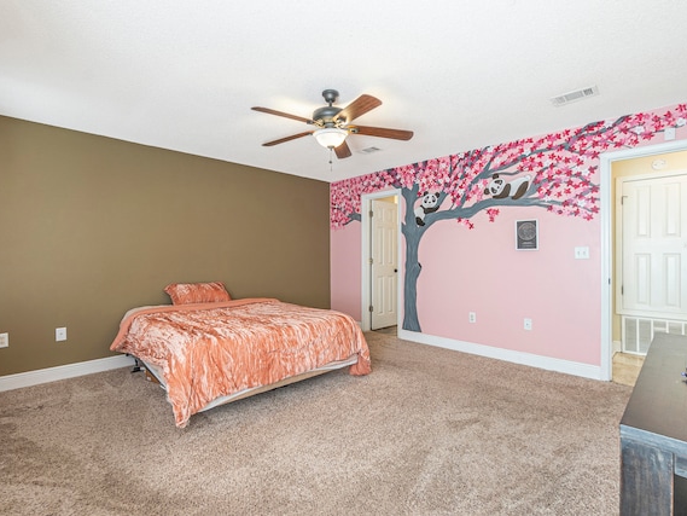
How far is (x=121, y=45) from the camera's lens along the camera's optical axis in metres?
2.12

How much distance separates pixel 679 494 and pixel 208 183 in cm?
464

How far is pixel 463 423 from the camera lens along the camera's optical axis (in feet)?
8.05

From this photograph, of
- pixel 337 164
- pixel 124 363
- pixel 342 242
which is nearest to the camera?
pixel 124 363

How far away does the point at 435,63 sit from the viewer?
2.29m

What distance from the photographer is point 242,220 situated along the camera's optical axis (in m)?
4.81

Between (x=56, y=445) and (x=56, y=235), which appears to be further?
(x=56, y=235)

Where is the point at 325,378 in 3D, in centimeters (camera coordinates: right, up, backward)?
(-16, -113, -338)

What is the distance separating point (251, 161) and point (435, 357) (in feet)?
10.8

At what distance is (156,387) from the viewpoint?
3.24m

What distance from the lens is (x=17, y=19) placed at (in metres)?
1.93

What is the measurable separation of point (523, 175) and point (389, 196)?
77.0 inches

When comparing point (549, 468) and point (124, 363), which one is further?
point (124, 363)

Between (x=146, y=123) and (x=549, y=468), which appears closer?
(x=549, y=468)

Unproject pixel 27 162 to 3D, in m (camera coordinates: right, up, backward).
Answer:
(-2.86, 0.87, -3.36)

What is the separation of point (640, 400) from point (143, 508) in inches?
79.8

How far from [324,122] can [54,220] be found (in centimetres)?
278

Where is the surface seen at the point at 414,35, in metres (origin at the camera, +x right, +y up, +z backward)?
(0.40, 1.24, -2.01)

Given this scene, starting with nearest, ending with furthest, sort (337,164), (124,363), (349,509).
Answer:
(349,509) < (124,363) < (337,164)

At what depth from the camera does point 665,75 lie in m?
2.39

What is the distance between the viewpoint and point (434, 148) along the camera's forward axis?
406cm

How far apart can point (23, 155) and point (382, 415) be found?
384 centimetres

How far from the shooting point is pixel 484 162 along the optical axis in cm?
403
